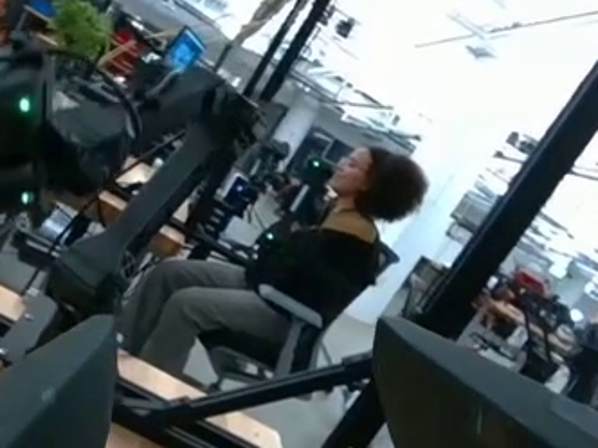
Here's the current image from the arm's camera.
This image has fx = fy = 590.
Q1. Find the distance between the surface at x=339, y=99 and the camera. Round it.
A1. 506 centimetres

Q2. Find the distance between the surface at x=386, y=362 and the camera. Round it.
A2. 10 centimetres

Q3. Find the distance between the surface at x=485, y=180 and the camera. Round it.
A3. 518 centimetres

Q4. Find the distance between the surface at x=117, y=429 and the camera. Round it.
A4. 65 centimetres

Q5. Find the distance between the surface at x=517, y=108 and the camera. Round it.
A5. 509 centimetres

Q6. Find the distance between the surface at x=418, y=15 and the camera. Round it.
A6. 485 centimetres

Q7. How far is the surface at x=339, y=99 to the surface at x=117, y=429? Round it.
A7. 462 centimetres

